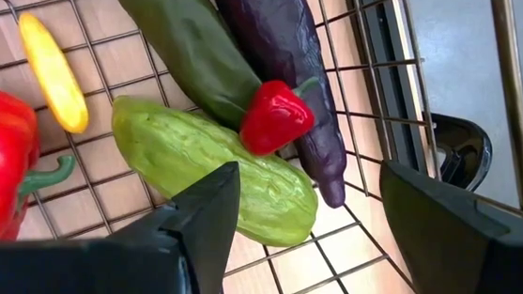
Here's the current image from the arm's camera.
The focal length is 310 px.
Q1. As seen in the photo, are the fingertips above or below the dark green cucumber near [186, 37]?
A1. below

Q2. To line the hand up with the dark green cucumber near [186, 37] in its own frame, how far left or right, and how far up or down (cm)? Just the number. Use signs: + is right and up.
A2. (-5.5, 4.4)

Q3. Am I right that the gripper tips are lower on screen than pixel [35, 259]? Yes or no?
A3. no

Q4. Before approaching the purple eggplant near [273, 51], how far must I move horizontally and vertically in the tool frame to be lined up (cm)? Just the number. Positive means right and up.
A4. (-1.2, 3.7)

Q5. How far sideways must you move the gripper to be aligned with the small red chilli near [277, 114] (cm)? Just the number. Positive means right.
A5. -1.0

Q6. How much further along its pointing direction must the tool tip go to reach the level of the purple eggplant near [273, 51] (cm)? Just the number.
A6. 6.4

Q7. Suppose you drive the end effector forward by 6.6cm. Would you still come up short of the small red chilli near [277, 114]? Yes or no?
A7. no

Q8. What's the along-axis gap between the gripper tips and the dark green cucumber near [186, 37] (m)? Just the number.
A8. 0.059

